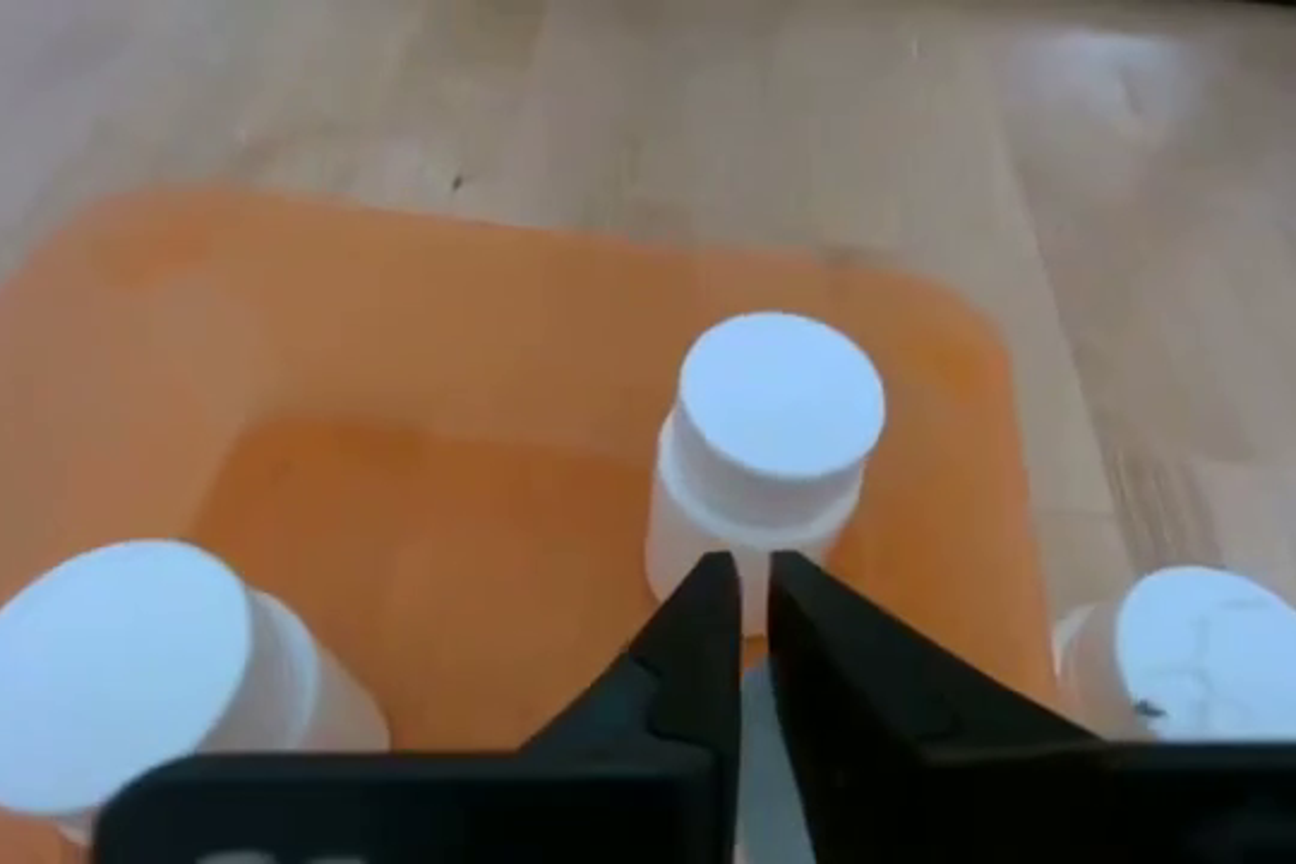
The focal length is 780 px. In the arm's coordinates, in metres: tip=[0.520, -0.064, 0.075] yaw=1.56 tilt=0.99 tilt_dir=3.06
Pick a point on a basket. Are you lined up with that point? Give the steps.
Basket: pixel (524, 541)
Going straight down, the gripper lands at: (685, 729)
Offset right in the image ≈ -0.039 m
Offset up in the image ≈ 0.044 m
Image right, in the arm's axes = (cos(yaw), sin(yaw)) = (cos(1.56), sin(1.56)) = (0.011, 1.000)
Image up, in the arm's axes = (-sin(yaw), cos(yaw)) = (-1.000, 0.011)
Move = offset right · image right + offset up · image up = -0.039 · (0.011, 1.000) + 0.044 · (-1.000, 0.011) = (-0.044, -0.039) m
Goal = tip + move = (0.520, -0.064) + (-0.044, -0.039) = (0.476, -0.103) m
Length of the move = √((-0.044)² + (-0.039)²) = 0.059 m
Lined up (within 0.02 m)? 0.059 ≥ 0.02, so no
